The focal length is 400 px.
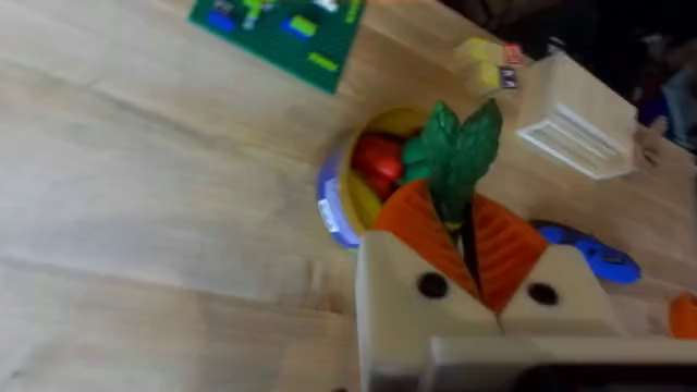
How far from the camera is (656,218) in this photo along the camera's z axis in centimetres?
71.3

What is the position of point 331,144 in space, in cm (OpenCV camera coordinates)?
(-1.6, -6.3, 45.1)

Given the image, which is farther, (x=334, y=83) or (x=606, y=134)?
(x=606, y=134)

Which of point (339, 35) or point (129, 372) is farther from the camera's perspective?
point (339, 35)

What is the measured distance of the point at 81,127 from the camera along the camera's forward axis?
34.3 centimetres

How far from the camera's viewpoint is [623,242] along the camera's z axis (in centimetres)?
65.3

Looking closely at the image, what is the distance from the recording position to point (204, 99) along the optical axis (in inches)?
15.71

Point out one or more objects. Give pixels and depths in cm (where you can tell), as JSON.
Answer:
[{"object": "bucket", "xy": [334, 207], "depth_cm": 36.9}, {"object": "vegetable", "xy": [457, 147]}]

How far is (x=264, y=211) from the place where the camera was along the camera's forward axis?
0.397 meters

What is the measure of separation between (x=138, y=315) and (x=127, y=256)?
0.050m

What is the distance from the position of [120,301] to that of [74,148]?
0.135 meters

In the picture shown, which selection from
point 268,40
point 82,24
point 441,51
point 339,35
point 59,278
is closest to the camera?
point 59,278

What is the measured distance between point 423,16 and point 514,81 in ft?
0.536

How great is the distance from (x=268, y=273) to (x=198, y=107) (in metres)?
0.179

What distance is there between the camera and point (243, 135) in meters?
0.408

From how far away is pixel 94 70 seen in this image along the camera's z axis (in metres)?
0.359

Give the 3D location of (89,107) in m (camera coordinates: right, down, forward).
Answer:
(-0.226, -0.082, 0.350)

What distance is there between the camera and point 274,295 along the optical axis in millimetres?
380
